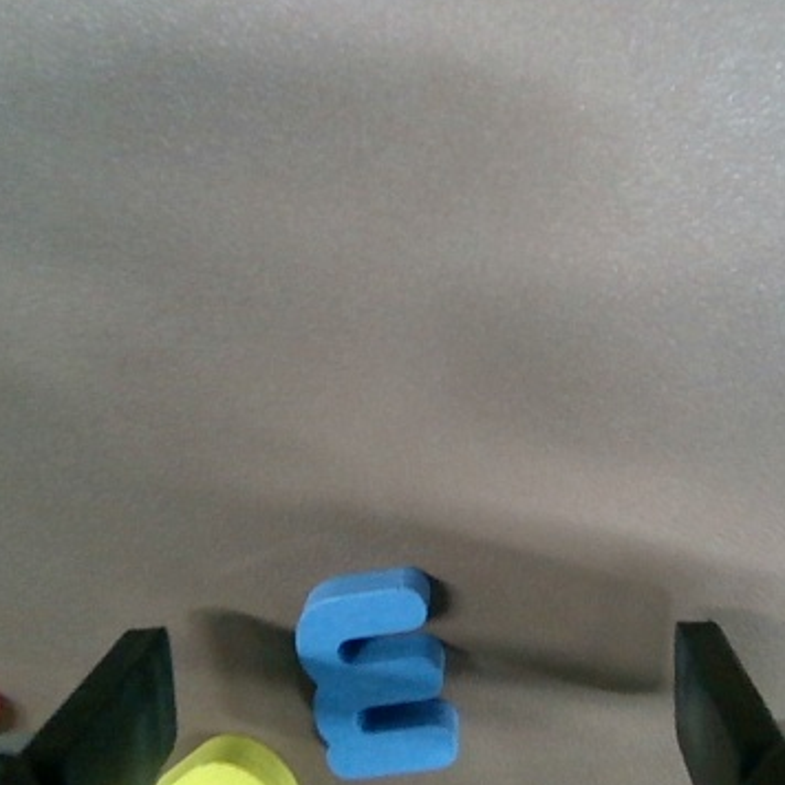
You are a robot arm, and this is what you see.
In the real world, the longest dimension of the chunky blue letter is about 0.037 m.
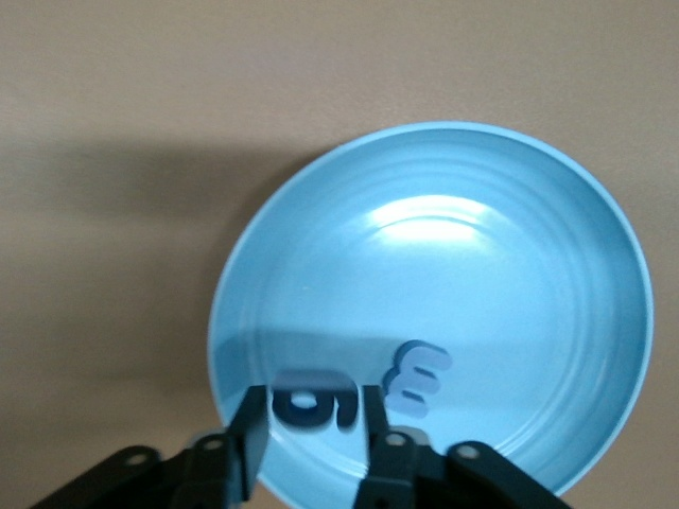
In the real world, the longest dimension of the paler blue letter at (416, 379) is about 0.038 m.
